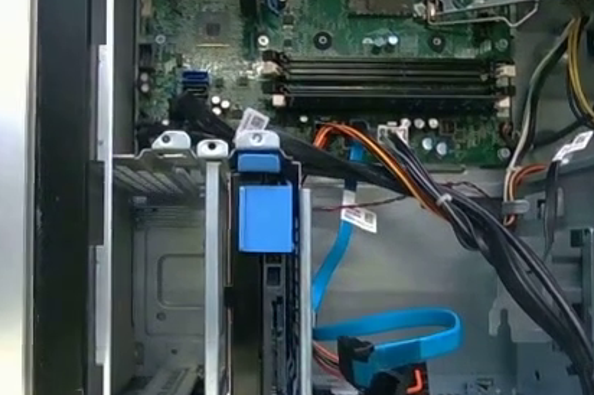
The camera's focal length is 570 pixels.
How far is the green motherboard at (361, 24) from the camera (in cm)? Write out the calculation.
Real size ~ 23.9 cm
Endpoints: (140, 24), (506, 24)
Size in the image = 506 - 140 = 366 px
Distance from the camera = focal length * real size / size in the image = 570 * 23.9 / 366 = 37.2 cm
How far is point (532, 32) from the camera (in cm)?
38.6
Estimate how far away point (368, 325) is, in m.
0.264
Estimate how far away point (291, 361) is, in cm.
23.6
